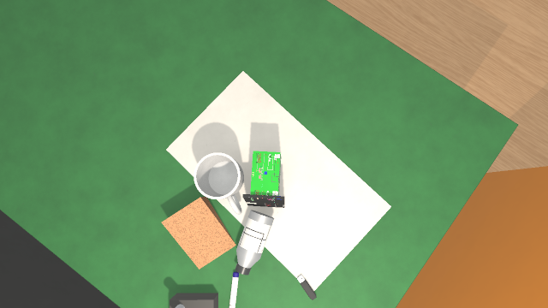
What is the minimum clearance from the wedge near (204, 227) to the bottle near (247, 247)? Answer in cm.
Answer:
Approximately 1.5 cm.
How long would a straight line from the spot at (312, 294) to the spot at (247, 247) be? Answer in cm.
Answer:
Approximately 16.6 cm.
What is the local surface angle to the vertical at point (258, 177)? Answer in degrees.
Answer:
Approximately 90 degrees.
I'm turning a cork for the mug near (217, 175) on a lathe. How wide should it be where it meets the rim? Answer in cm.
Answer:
Approximately 7.9 cm.
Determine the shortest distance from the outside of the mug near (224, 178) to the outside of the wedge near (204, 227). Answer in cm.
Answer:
Approximately 1.3 cm.
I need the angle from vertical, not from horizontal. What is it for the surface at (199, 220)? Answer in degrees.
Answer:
Approximately 66 degrees.
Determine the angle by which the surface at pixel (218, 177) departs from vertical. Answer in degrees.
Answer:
Approximately 90 degrees.
